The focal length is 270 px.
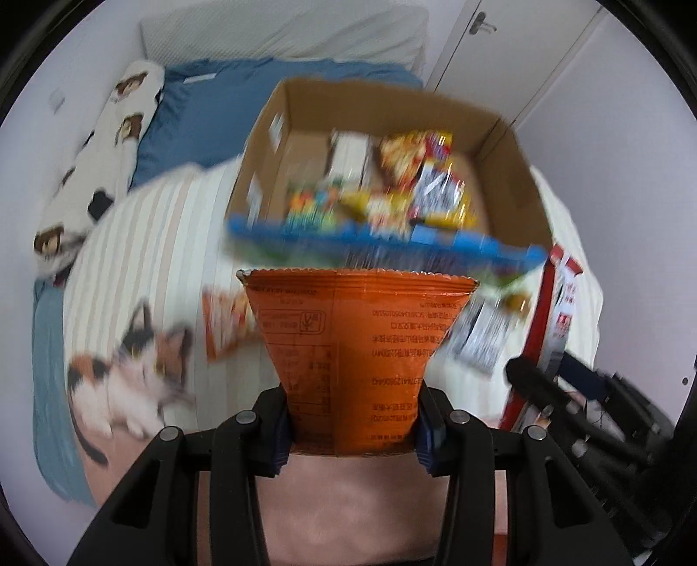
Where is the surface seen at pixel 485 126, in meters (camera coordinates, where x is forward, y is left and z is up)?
(0.303, -0.201, 0.253)

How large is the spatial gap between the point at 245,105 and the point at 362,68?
0.618 metres

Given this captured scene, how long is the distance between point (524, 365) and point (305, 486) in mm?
275

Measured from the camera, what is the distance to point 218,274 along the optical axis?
0.936 feet

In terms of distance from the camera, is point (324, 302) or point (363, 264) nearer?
point (324, 302)

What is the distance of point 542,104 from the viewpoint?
1.142 metres

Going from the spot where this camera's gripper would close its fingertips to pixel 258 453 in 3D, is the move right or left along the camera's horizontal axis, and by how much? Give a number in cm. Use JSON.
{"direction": "left", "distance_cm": 2.5}

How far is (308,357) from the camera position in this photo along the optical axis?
76 mm

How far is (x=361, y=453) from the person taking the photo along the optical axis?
0.262 ft

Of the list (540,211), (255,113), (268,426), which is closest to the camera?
(268,426)

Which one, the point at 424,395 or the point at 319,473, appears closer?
the point at 424,395

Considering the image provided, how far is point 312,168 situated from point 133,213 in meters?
0.274

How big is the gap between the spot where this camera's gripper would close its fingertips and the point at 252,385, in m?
0.165

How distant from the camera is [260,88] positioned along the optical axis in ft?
2.663

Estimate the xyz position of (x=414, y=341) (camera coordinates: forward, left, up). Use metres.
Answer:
(0.076, -0.019, -0.013)

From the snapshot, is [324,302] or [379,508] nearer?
[324,302]

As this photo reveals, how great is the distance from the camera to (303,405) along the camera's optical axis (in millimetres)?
78

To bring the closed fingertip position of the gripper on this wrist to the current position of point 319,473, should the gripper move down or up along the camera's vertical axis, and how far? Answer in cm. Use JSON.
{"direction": "down", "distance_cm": 17.1}

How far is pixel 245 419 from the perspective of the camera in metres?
0.071

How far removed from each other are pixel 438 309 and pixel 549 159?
2.055 metres

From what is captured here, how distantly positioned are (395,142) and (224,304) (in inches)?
12.13

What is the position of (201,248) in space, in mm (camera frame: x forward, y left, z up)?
(288, 180, 58)

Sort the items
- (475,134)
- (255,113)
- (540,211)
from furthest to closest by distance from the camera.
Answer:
(255,113), (475,134), (540,211)

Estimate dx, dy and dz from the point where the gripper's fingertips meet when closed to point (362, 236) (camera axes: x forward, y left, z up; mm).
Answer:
(75, -10, 82)

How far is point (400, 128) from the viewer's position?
1.090 feet

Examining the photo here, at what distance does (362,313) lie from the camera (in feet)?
0.245

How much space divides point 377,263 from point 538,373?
0.596 ft
